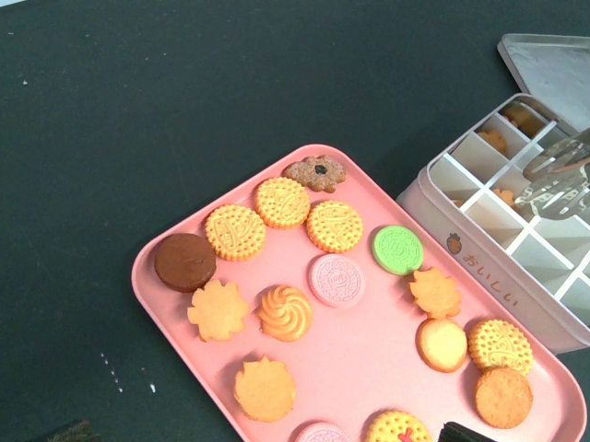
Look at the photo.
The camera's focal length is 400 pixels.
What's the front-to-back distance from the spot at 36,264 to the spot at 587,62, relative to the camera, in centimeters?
28.3
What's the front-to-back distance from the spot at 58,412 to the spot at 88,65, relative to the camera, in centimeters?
13.5
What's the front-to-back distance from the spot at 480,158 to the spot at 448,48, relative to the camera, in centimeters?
13.8
